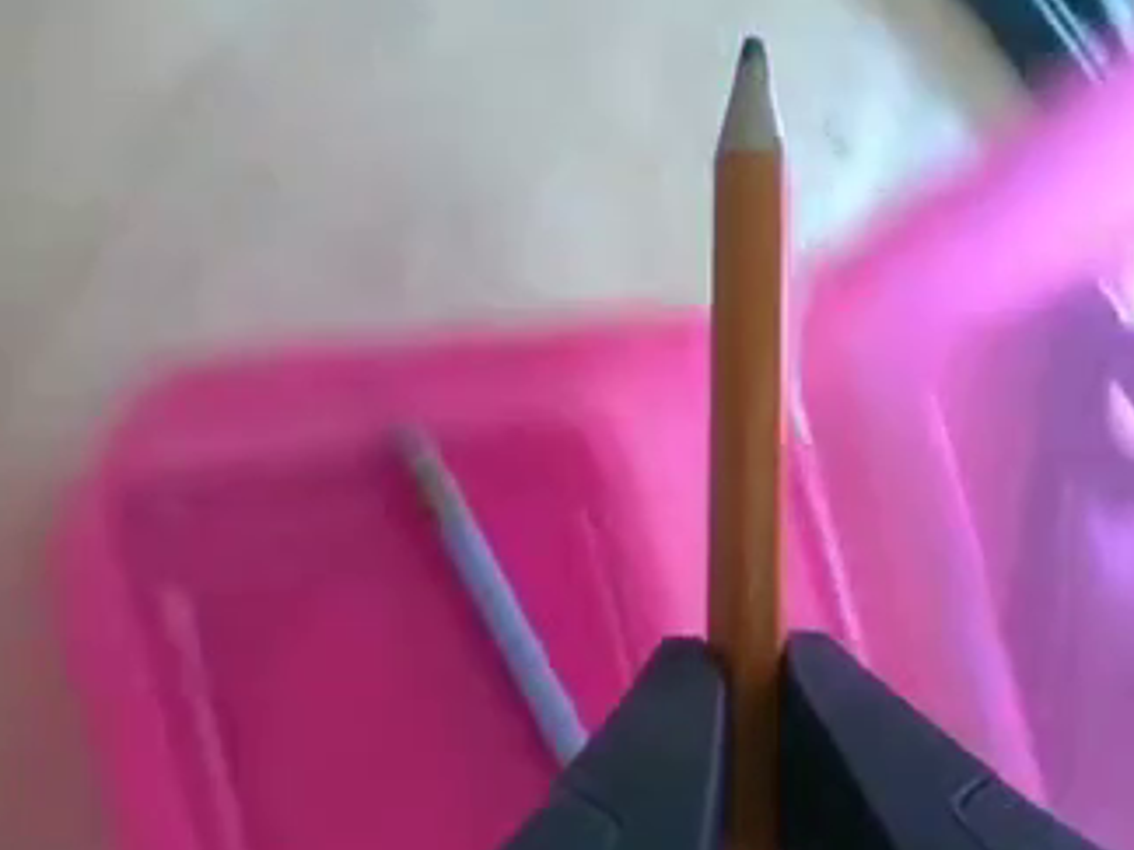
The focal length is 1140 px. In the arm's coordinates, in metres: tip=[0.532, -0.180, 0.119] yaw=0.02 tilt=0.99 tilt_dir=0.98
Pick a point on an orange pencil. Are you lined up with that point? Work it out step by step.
Orange pencil: pixel (750, 383)
Where the gripper would land if lowered vertically: (259, 793)
Offset right in the image ~ -0.015 m, after correcting for the viewing angle (in raw pixels, the point is right of the landing spot)
Offset up in the image ~ 0.021 m
Image right, in the arm's axes = (cos(yaw), sin(yaw)) = (cos(0.02), sin(0.02)) = (1.000, 0.020)
Image up, in the arm's axes = (-sin(yaw), cos(yaw)) = (-0.020, 1.000)
Move = offset right * image right + offset up * image up = -0.015 * (1.000, 0.020) + 0.021 * (-0.020, 1.000) = (-0.015, 0.021) m
Target = tip + move = (0.532, -0.180) + (-0.015, 0.021) = (0.517, -0.159) m
Length of the move = sqrt((-0.015)**2 + 0.021**2) = 0.026 m
Lined up (within 0.02 m)? 0.026 >= 0.02, so no
